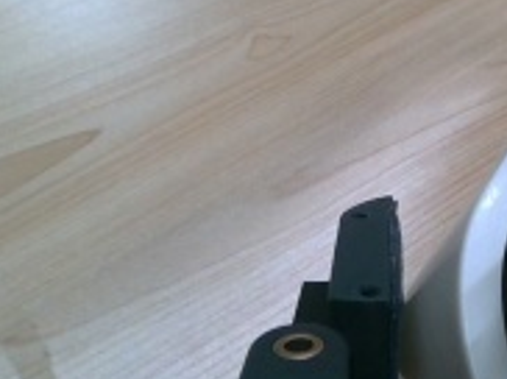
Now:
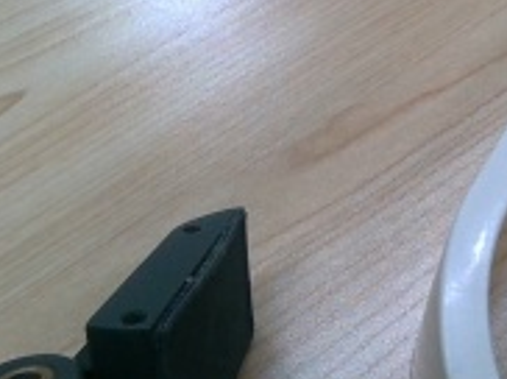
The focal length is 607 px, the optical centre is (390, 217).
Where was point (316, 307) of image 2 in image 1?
[291, 278]
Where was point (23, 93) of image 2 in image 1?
[100, 130]
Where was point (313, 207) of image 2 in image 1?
[289, 222]
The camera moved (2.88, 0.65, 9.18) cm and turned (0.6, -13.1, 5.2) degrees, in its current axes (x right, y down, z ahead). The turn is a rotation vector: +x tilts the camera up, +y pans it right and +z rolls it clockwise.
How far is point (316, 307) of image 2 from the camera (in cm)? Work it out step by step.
Match in image 1: (291, 278)
Lens distortion: small
Corrected for the turn = (291, 278) rotated by (-0.6, 13.1, -5.2) degrees = (437, 286)
Shift in x = 437 − 316 = 121 px
Pixels from centre = 437 − 390 = 47 px
Depth = (focal length × move right − pixels from centre × move ahead) / shift = (607 × 2.88 − 47 × 9.18) / 121 = (1748.16 − 431.46) / 121 = 1316.7 / 121 = 10.9 cm
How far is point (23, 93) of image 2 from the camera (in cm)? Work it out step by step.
Match in image 1: (100, 130)
Lens distortion: small
Corrected for the turn = (100, 130) rotated by (-0.6, 13.1, -5.2) degrees = (251, 161)
Shift in x = 251 − 23 = 228 px
Pixels from centre = 251 − 390 = -139 px
Depth = (focal length × move right − pixels from centre × move ahead) / shift = (607 × 2.88 − (-139) × 9.18) / 228 = (1748.16 − (-1276.02)) / 228 = 3024.18 / 228 = 13.3 cm
